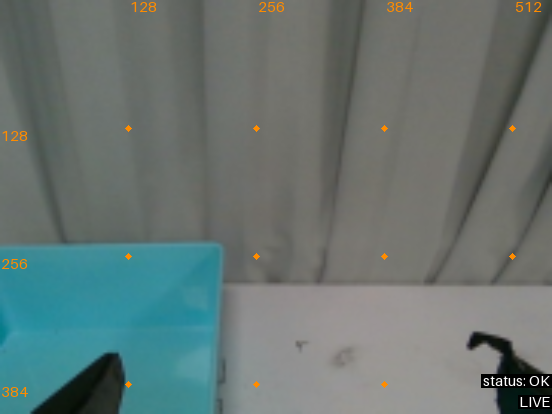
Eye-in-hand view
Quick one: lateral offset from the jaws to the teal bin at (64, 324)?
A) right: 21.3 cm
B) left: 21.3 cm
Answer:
B
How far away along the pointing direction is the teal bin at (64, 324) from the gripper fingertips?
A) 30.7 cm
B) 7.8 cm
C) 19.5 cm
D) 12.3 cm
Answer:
A
